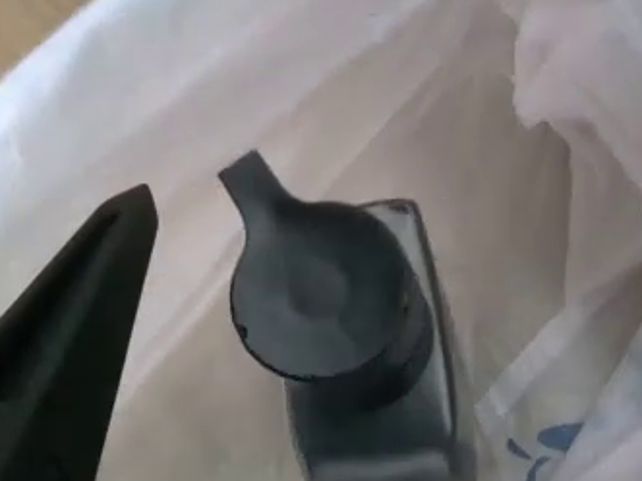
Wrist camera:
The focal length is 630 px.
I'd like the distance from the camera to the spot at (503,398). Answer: roughly 20.4cm
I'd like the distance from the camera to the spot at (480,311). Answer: roughly 21.6cm
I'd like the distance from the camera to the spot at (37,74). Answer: roughly 12.8cm
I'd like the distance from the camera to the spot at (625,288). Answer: roughly 20.1cm
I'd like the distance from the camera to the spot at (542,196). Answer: roughly 22.1cm
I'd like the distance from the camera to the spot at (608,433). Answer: roughly 18.3cm
